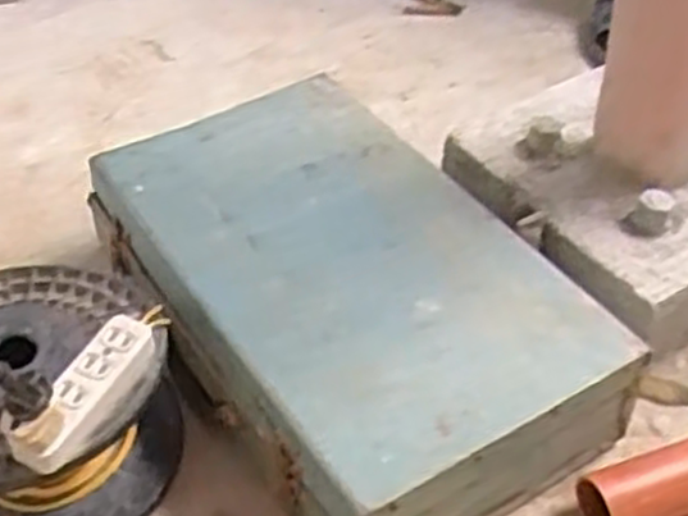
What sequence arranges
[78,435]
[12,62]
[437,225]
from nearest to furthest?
[78,435], [437,225], [12,62]

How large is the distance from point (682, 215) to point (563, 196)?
0.371ft

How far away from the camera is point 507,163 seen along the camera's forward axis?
1042 millimetres

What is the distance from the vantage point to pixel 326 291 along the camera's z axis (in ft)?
2.932

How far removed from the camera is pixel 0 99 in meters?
1.286

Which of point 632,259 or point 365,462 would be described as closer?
point 365,462

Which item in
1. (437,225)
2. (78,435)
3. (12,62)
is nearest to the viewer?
(78,435)

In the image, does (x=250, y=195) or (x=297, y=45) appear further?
(x=297, y=45)

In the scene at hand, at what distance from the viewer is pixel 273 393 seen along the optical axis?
82.3 cm

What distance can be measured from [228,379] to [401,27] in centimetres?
69.8

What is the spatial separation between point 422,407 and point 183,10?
823 millimetres

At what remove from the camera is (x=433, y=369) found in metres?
0.828

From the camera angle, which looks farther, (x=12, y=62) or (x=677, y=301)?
(x=12, y=62)

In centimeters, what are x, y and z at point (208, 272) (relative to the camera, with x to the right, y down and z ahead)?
(-12.3, 1.3, 89.7)

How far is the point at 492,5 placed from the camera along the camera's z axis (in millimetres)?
1414

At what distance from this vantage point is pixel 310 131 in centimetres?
105.6

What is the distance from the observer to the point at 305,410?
803 millimetres

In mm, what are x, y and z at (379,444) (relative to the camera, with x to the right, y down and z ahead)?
(27, 142, 779)

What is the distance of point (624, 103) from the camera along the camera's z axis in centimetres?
98.1

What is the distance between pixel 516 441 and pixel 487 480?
0.048 m

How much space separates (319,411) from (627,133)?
444 millimetres

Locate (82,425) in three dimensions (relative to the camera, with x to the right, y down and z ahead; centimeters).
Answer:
(-19.6, 12.5, 74.6)

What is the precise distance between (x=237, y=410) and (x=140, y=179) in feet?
0.903
